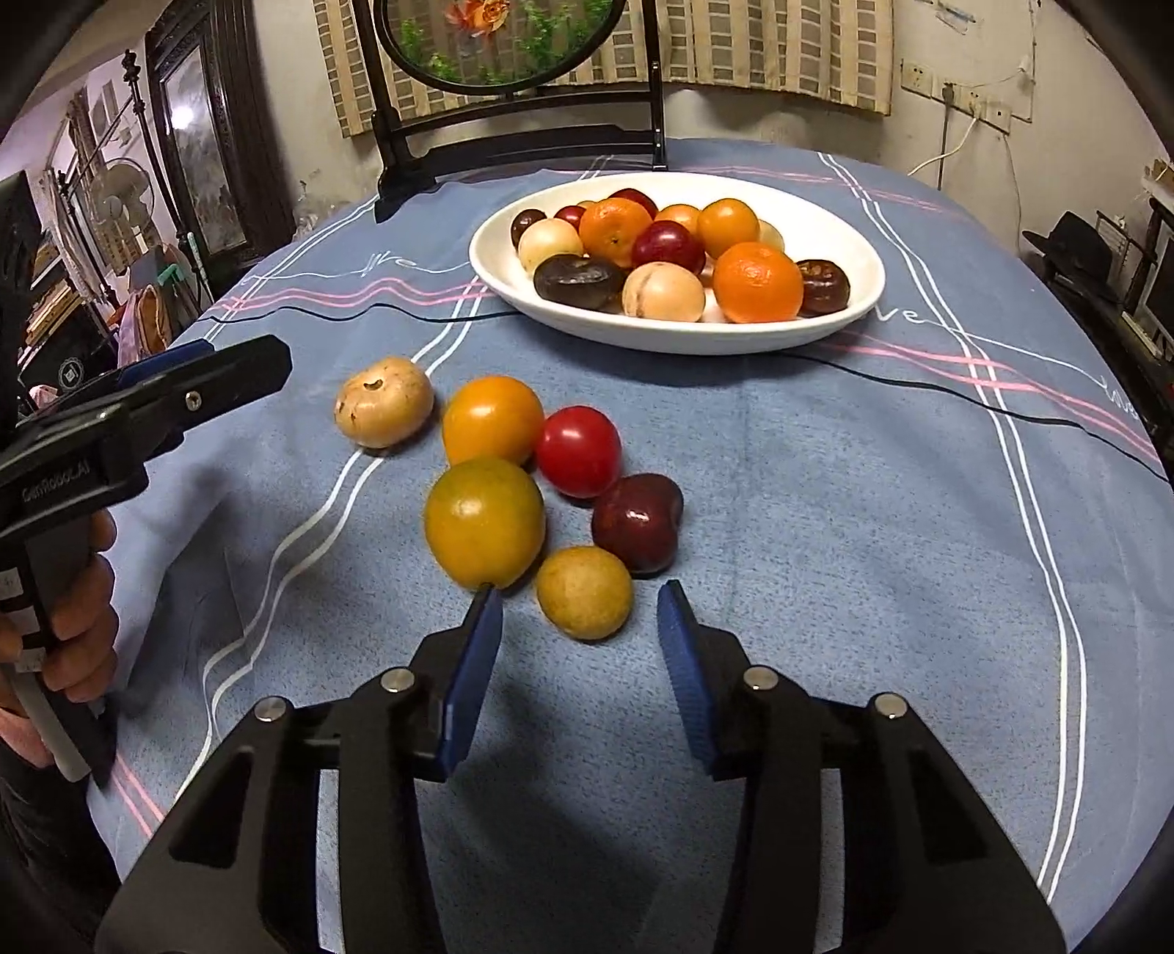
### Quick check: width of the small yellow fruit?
2.9 cm.

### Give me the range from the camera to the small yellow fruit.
11.7 cm.

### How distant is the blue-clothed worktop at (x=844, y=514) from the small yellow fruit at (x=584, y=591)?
9.8 cm.

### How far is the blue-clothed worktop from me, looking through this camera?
14.1 cm.

